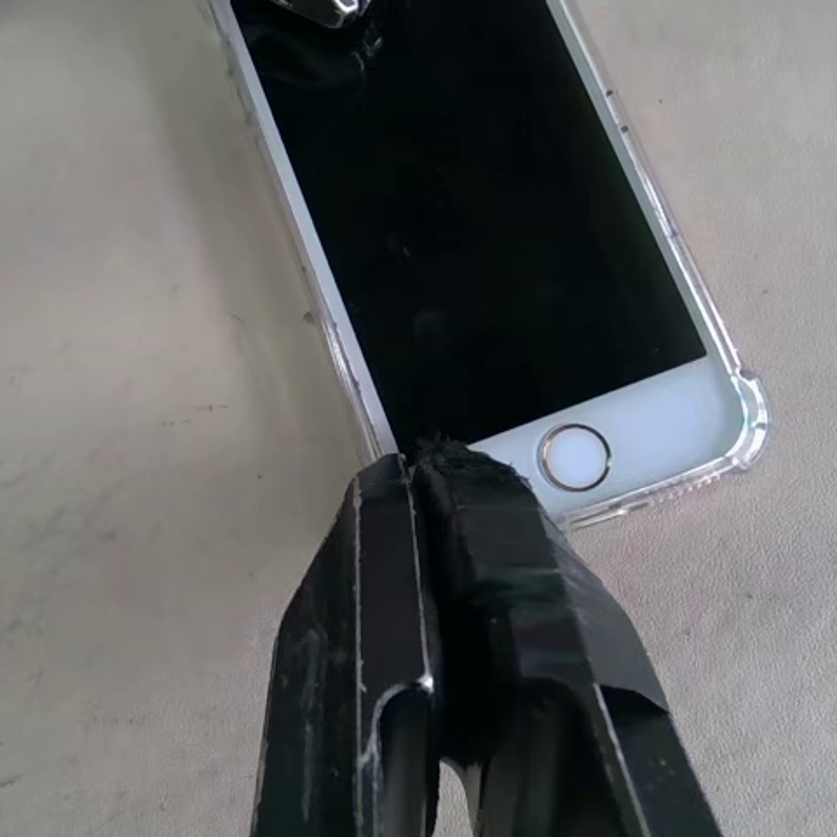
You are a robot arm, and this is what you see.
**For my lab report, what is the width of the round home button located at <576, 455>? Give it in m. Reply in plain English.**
The span of the round home button located at <576, 455> from edge to edge is 0.010 metres.

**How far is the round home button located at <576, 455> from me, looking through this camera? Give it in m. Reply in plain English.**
The round home button located at <576, 455> is at a depth of 0.105 metres.

